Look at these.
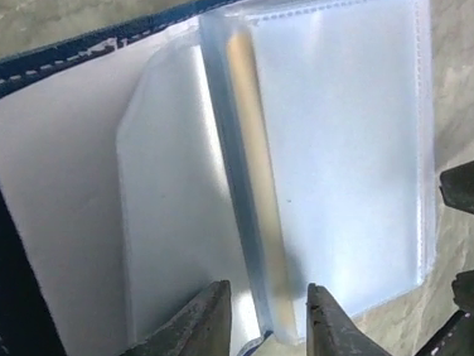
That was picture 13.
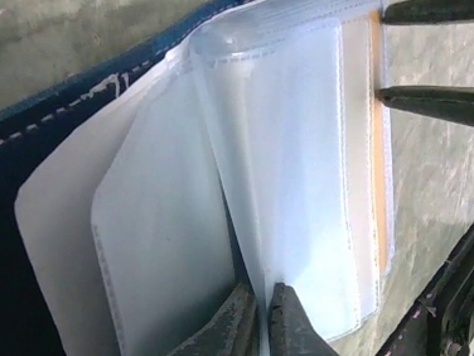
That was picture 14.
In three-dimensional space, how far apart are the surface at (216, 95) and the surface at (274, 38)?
0.8 inches
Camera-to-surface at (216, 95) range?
4.6 inches
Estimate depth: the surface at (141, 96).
4.3 inches
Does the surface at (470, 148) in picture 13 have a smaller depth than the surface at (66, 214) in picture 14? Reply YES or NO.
NO
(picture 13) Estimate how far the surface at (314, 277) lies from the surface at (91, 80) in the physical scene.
3.1 inches
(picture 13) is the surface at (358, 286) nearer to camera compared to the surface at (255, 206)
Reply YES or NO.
NO
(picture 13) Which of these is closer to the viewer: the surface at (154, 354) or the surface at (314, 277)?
the surface at (154, 354)
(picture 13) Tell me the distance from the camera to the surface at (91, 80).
4.5 inches
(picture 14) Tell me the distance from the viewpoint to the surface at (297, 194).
5.4 inches
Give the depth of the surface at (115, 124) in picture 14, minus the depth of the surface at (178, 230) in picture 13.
-1.0 inches
